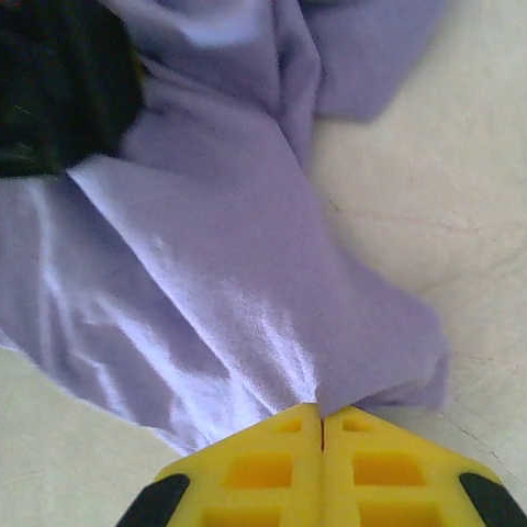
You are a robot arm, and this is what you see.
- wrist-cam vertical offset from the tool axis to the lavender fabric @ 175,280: up 3 millimetres
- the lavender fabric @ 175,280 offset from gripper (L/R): left 50 millimetres
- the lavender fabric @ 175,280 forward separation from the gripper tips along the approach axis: 62 millimetres
